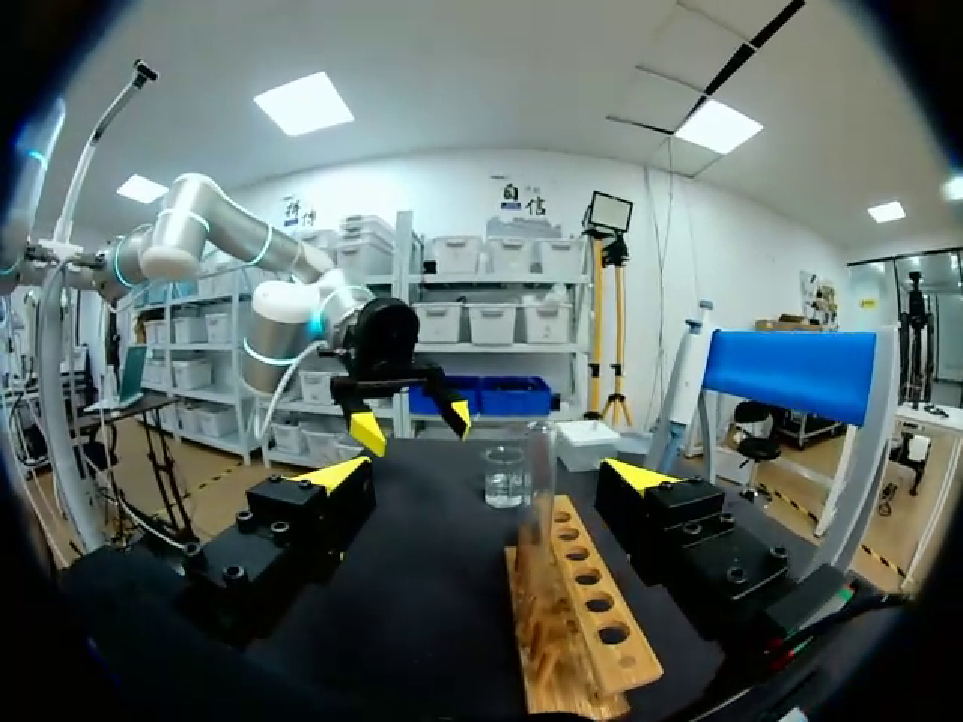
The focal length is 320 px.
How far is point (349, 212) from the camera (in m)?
2.367
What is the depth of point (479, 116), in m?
1.909
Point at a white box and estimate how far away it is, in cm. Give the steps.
Location: (492, 319)
Endpoints: (470, 324), (513, 324)
Size in the image = 513 - 470 = 43 px
Real size ≈ 24.9 cm
Depth = focal length · real size / size in the image = 320 · 24.9 / 43 = 185.3 cm
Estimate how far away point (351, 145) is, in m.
2.130
